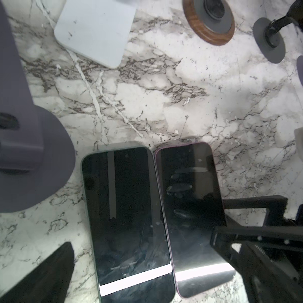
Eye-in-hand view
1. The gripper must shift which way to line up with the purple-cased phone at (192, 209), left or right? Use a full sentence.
From the hand's current position, the purple-cased phone at (192, 209) is to the right.
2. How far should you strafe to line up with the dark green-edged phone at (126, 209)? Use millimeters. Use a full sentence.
The TCP must translate sideways to align with the dark green-edged phone at (126, 209), by 26 millimeters to the left.
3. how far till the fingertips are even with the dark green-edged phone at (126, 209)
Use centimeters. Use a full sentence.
The axial distance from the jaws to the dark green-edged phone at (126, 209) is 6.1 centimeters.
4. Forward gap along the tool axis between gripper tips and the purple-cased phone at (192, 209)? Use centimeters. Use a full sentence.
Ignoring sideways offset, the purple-cased phone at (192, 209) is ahead of the fingertips along the gripper's axis by 8.0 centimeters.
